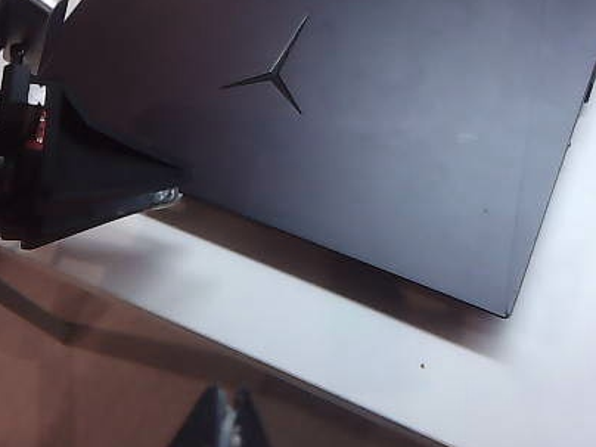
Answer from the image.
**If we only count the gripper's forward direction, how far is the laptop at (x=363, y=81) from the fingertips?
A: 167 mm B: 49 mm C: 307 mm D: 90 mm**
C

**Where does the laptop at (x=363, y=81) sit laterally compared with the fingertips?
A: 51 mm to the right B: 51 mm to the left**
A

